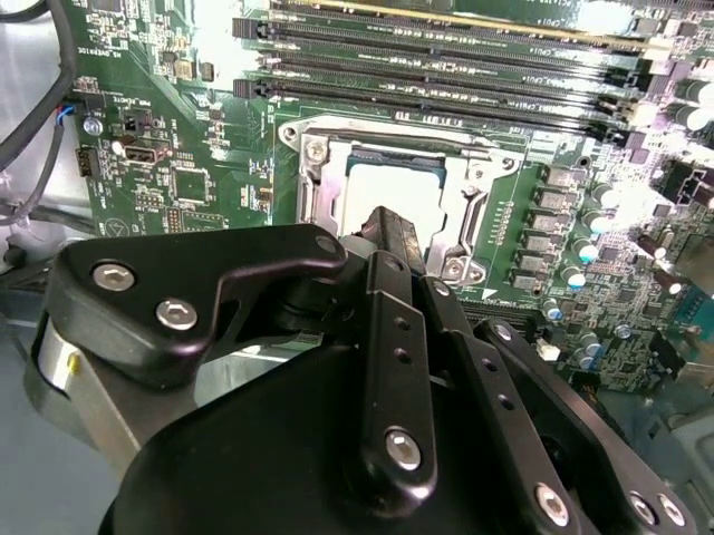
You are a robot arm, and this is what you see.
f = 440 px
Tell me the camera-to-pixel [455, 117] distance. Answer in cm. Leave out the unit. 18.1
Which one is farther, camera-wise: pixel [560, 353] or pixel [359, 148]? pixel [560, 353]
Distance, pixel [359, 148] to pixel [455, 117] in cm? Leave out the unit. 4.2
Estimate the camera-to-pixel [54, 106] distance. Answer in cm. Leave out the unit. 16.8
